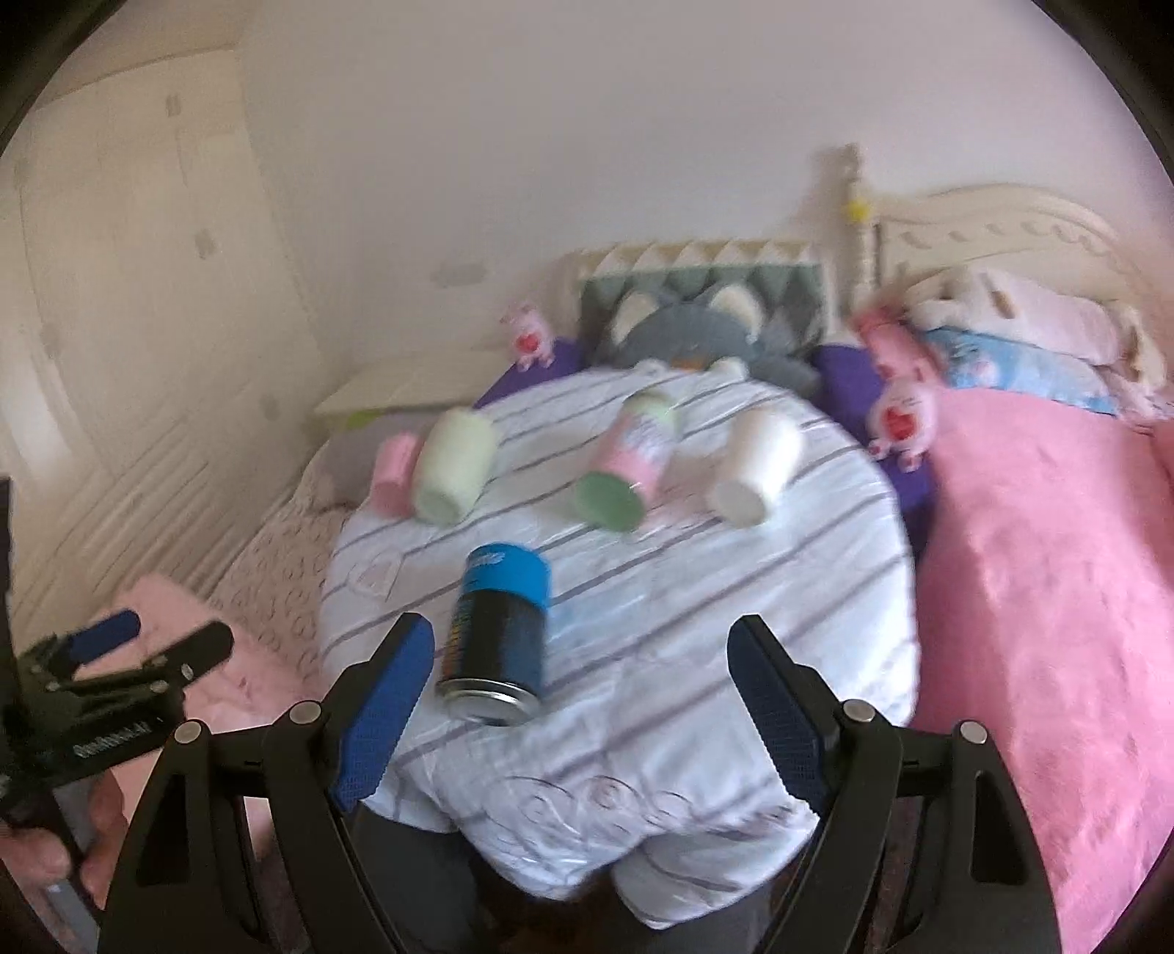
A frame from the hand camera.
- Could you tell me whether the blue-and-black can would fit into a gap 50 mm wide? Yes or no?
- No.
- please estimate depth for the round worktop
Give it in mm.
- 303 mm.
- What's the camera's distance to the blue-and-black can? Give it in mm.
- 256 mm.
